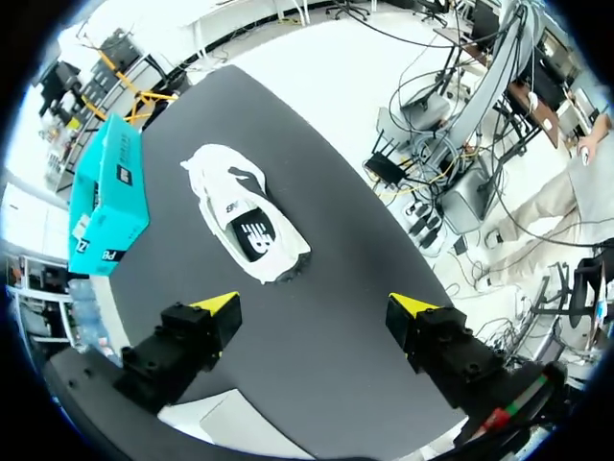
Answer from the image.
> How far away does the spot at (333, 294) sit from the point where this was shot?
292 millimetres.
> is the spot at (463, 146) more distant from the lens than the spot at (395, 228)
True or false?
True.
> distance from camera to the spot at (218, 317)?
78 millimetres.
> Nearer to camera: the spot at (326, 356), or the spot at (174, 106)?
The spot at (326, 356).
> please estimate depth for the spot at (278, 265)
231 millimetres.
